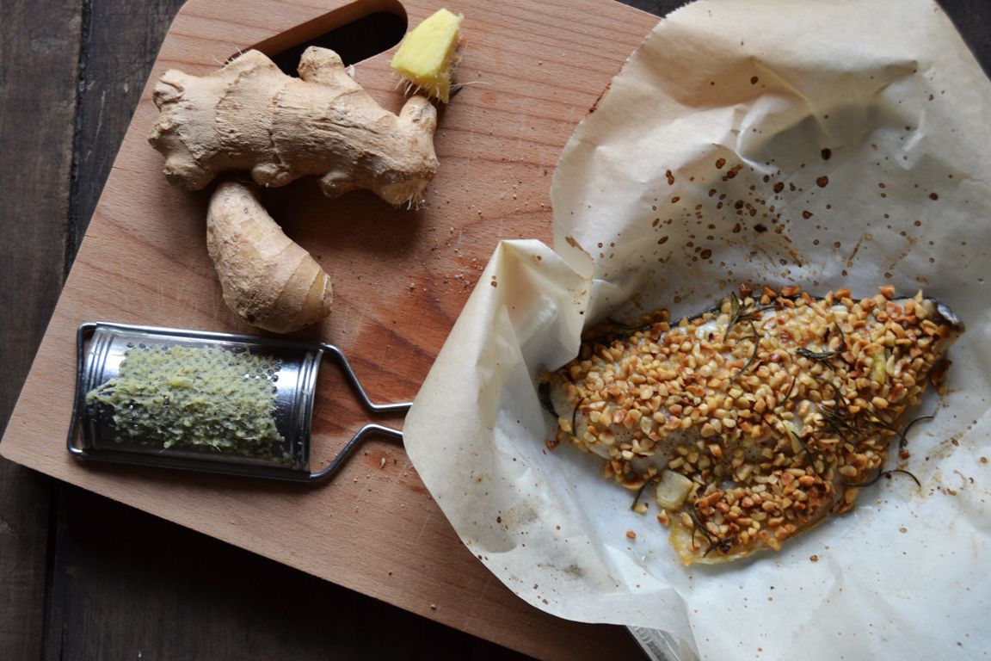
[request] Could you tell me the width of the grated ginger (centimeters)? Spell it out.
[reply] Four centimetres
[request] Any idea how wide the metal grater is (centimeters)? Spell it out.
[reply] Six centimetres
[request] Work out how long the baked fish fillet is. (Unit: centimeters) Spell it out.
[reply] Seventeen centimetres
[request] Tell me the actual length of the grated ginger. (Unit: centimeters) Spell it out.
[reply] Eight centimetres
